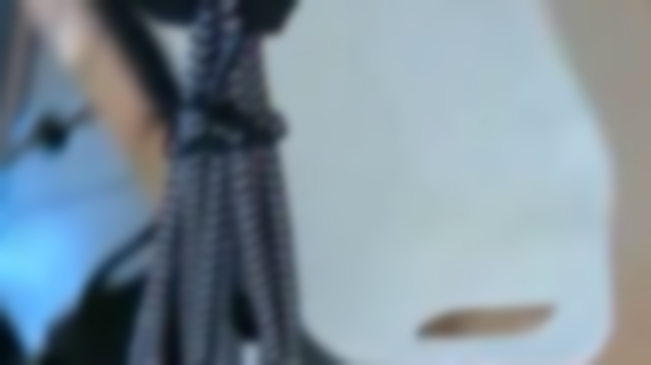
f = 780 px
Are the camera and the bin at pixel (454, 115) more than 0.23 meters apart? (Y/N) Y
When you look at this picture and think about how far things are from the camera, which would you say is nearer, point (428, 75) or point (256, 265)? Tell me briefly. Closer: point (256, 265)
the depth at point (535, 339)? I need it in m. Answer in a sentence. That's 0.220 meters.
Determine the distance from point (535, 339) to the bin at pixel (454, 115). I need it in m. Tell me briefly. Close to 0.102 meters.
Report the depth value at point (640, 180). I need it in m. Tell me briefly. Around 0.197 meters.
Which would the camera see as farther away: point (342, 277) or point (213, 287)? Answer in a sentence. The more distant is point (342, 277).
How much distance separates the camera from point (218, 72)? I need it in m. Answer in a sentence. Point (218, 72) sits about 0.097 meters away.
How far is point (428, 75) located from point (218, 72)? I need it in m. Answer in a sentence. They're about 0.209 meters apart.
